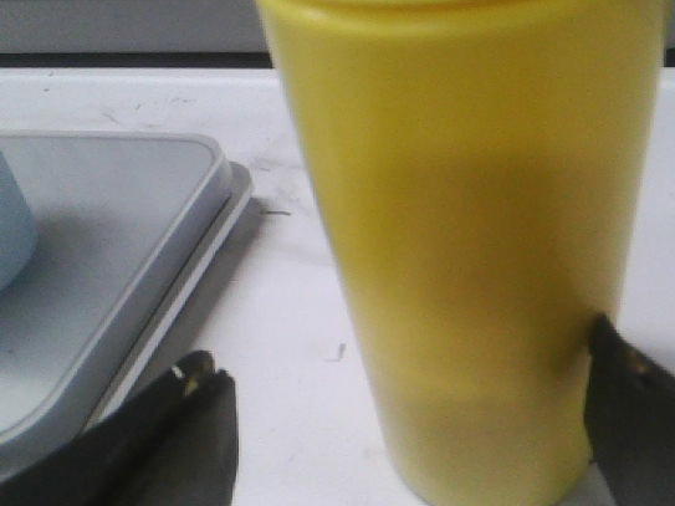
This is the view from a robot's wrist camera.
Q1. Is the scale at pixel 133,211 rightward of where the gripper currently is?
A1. No

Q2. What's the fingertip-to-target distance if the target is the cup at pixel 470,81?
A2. My estimate: 2.5 in.

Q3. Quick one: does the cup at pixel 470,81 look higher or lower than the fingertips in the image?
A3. The cup at pixel 470,81 is higher in the image.

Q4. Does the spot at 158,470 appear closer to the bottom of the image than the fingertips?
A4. Yes.

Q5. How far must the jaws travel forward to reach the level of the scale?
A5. 4.4 in from the fingertips.

